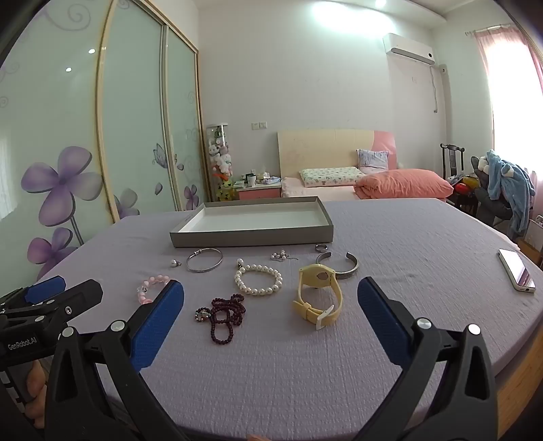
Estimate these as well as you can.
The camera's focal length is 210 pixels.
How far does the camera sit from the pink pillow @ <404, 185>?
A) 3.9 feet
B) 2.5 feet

A) 3.9 feet

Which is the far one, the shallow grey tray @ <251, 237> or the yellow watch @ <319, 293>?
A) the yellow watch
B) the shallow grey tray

B) the shallow grey tray

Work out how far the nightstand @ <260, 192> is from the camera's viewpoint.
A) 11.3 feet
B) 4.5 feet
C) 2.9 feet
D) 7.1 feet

D) 7.1 feet

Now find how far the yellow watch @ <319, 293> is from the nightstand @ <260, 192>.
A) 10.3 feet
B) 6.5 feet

B) 6.5 feet

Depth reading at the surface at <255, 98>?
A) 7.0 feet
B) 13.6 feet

A) 7.0 feet

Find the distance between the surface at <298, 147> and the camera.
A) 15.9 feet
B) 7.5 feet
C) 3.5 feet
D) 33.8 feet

B) 7.5 feet

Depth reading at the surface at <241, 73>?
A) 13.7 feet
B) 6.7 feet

B) 6.7 feet

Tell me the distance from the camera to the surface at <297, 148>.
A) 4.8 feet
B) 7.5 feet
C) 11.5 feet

B) 7.5 feet

